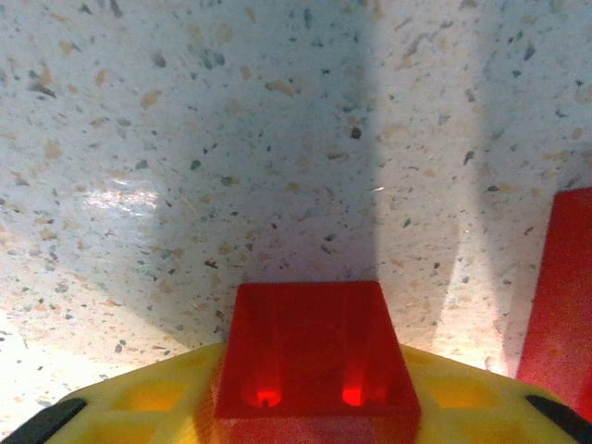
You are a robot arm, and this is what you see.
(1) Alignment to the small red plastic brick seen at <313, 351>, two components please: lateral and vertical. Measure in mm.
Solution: 2 millimetres right, 20 millimetres up
